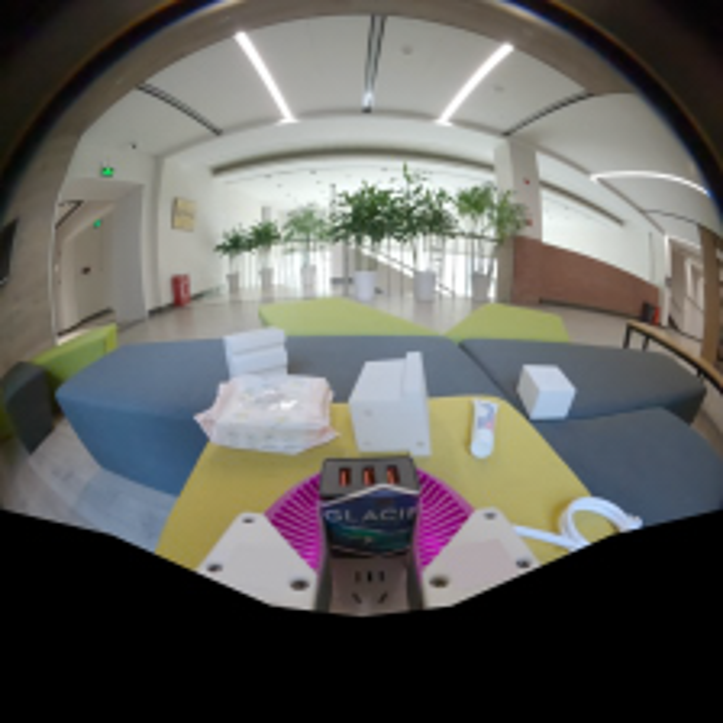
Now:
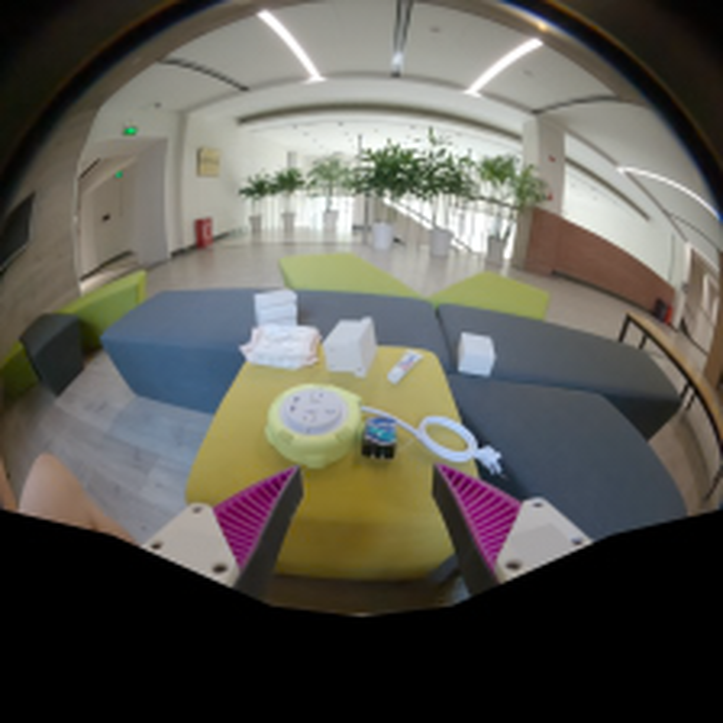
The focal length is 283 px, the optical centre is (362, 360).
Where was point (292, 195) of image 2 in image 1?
[268, 250]
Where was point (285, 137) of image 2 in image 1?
[259, 189]
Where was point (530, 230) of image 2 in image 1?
[514, 261]
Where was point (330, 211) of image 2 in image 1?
[308, 266]
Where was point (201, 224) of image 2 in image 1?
[178, 281]
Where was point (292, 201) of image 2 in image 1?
[268, 257]
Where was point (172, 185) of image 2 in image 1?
[148, 238]
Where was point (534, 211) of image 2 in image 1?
[515, 240]
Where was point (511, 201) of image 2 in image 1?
[492, 233]
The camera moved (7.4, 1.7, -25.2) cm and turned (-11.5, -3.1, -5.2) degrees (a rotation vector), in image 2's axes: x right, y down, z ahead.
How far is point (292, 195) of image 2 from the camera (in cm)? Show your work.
Match in image 1: (268, 250)
Lens distortion: too large to triangulate
Estimated depth ≈ 526.6 cm
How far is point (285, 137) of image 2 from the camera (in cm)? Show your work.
Match in image 1: (259, 189)
Lens distortion: too large to triangulate
Estimated depth ≈ 511.5 cm
